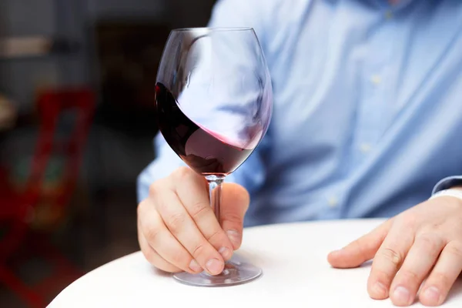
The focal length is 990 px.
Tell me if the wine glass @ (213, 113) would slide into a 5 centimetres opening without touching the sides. no
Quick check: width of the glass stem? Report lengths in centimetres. 1.1
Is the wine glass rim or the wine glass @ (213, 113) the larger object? wine glass
